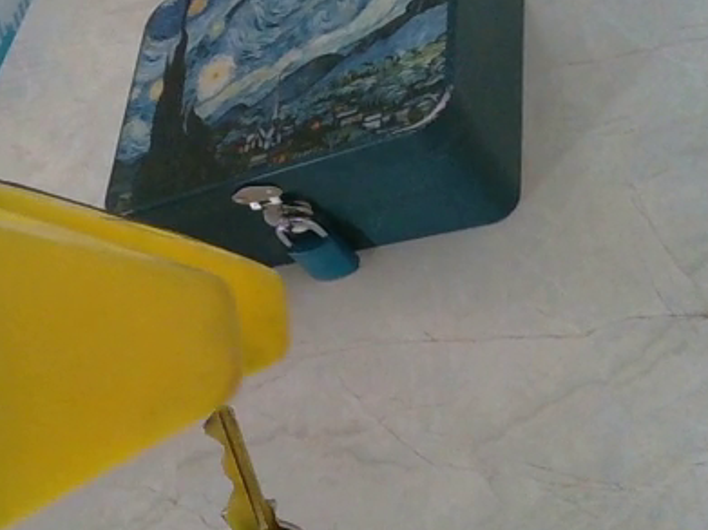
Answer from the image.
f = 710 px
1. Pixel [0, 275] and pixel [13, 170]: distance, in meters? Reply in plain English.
The actual distance between pixel [0, 275] and pixel [13, 170] is close to 0.564 metres.
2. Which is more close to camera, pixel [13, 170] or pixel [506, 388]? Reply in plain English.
Looking at pixel [13, 170] and pixel [506, 388], what sits nearer the lens is pixel [506, 388].
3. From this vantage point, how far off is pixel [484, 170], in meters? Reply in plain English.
From the lens, pixel [484, 170] is about 0.277 metres away.
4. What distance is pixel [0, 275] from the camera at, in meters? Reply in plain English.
Pixel [0, 275] lies at roughly 0.060 metres from the camera.
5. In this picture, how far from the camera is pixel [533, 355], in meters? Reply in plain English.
In camera coordinates, pixel [533, 355] has a depth of 0.271 metres.
